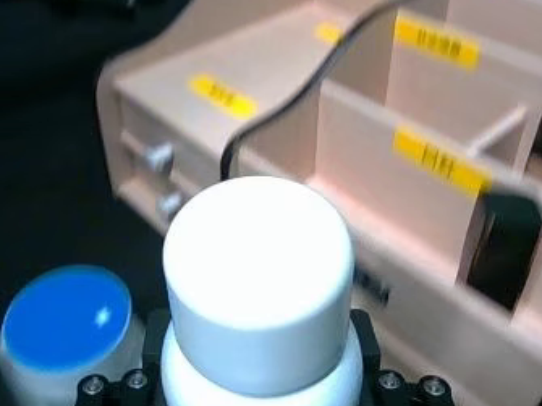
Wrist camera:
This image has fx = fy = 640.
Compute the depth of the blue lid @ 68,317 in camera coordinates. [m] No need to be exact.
Somewhere near 0.27 m.
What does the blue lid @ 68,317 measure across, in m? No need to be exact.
Probably around 0.05 m.
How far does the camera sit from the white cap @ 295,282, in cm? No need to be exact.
Estimated at 11 cm.
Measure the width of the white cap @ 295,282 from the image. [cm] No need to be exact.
Best guess: 3 cm.
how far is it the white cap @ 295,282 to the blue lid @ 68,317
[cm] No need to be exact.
~18 cm
